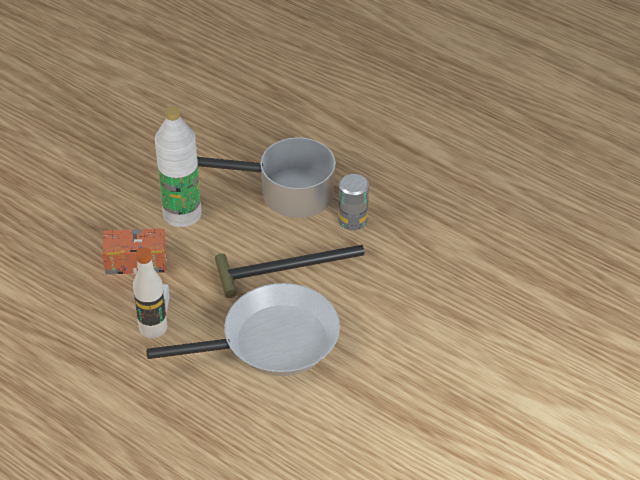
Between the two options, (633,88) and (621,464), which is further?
(633,88)

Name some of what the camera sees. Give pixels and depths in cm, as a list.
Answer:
- can [353, 202]: 306.4 cm
- pot [290, 176]: 324.9 cm

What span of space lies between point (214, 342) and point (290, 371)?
0.172 meters

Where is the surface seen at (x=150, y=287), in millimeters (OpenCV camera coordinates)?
(-344, 96, 2811)

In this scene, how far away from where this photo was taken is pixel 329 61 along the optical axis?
3.547 m

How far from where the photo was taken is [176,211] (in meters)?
3.104

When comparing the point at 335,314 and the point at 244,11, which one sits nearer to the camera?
the point at 335,314

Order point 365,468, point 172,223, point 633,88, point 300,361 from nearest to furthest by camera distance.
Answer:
point 365,468 → point 300,361 → point 172,223 → point 633,88

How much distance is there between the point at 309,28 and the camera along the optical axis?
3640mm

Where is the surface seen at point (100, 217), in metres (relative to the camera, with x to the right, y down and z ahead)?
(-0.500, -0.051, 3.159)

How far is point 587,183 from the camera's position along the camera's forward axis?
3244 millimetres

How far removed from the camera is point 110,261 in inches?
118.45

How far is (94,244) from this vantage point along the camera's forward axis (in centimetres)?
310.1

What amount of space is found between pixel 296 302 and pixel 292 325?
0.191 feet

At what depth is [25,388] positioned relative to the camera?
2.824 m

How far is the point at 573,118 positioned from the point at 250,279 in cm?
93.9

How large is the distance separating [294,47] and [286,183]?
50.8cm

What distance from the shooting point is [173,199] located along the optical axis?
3078 millimetres
